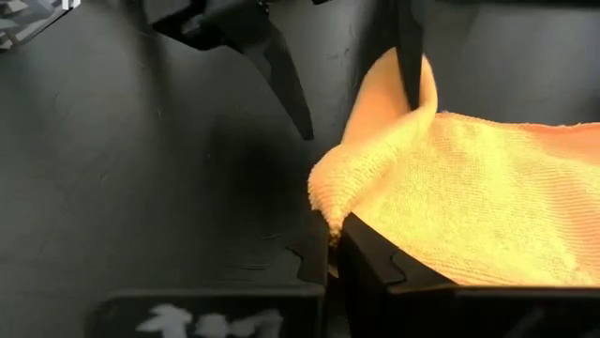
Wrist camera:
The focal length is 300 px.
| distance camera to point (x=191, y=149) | 18.9 cm. |
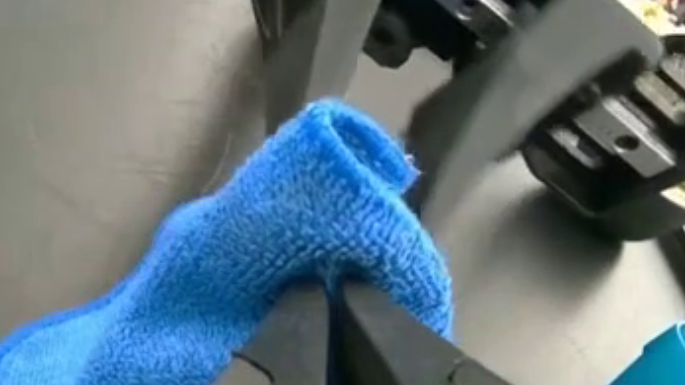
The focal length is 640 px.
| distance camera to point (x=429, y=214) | 12.6 cm. |
